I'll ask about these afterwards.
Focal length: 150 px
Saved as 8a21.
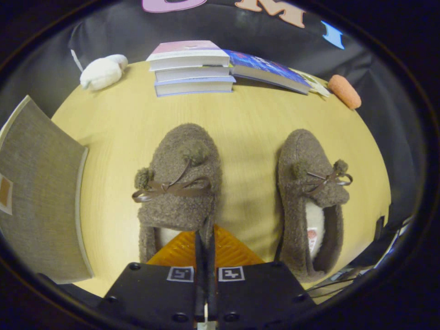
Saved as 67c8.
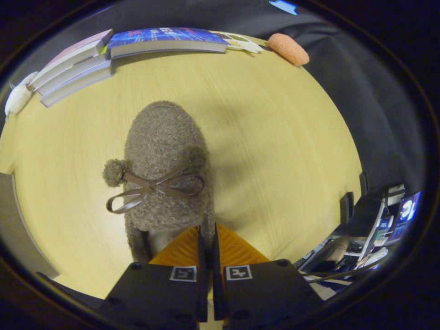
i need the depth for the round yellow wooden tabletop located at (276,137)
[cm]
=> 22.5
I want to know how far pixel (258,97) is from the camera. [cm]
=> 24.7
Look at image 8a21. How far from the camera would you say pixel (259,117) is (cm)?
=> 26.6
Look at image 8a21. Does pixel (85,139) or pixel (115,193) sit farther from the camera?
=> pixel (85,139)
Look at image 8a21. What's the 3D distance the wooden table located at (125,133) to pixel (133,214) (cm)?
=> 15.6
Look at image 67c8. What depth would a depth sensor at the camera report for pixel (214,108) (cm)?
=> 21.1
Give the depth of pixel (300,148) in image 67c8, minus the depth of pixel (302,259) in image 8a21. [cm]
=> 13.7
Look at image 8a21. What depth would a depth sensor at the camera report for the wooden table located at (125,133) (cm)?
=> 21.4
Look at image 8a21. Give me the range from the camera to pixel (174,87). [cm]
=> 25.2
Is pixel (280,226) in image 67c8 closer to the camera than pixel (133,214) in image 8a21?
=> No
